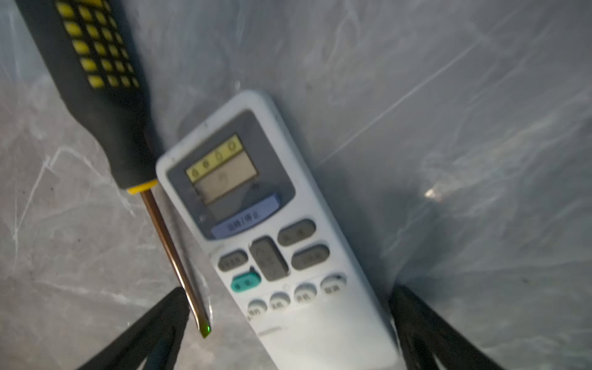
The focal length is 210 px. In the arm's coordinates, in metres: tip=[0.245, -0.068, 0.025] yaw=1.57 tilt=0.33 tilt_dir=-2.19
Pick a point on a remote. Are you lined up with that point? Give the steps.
Remote: pixel (272, 244)
Spot straight below the gripper: (286, 297)
Gap right in the picture ≈ -0.006 m
Gap up in the picture ≈ 0.026 m
Picture right, in the arm's axes = (cos(yaw), sin(yaw)) = (cos(1.57), sin(1.57)) = (0.001, 1.000)
Picture up, in the arm's axes = (-sin(yaw), cos(yaw)) = (-1.000, 0.001)
Move = gap right × picture right + gap up × picture up = -0.006 × (0.001, 1.000) + 0.026 × (-1.000, 0.001) = (-0.026, -0.006) m
New position = tip + move = (0.245, -0.068) + (-0.026, -0.006) = (0.219, -0.074) m
Distance to move = √((-0.026)² + (-0.006)²) = 0.027 m
Lined up (within 0.02 m)? 0.027 ≥ 0.02, so no
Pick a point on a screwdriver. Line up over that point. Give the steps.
Screwdriver: pixel (96, 80)
Spot straight below the gripper: (286, 297)
Gap right in the picture ≈ -0.074 m
Gap up in the picture ≈ 0.087 m
Picture right, in the arm's axes = (cos(yaw), sin(yaw)) = (cos(1.57), sin(1.57)) = (0.001, 1.000)
Picture up, in the arm's axes = (-sin(yaw), cos(yaw)) = (-1.000, 0.001)
Move = gap right × picture right + gap up × picture up = -0.074 × (0.001, 1.000) + 0.087 × (-1.000, 0.001) = (-0.087, -0.074) m
New position = tip + move = (0.245, -0.068) + (-0.087, -0.074) = (0.158, -0.142) m
Distance to move = √((-0.087)² + (-0.074)²) = 0.114 m
Lined up to begin with (within 0.02 m)? 0.114 ≥ 0.02, so no
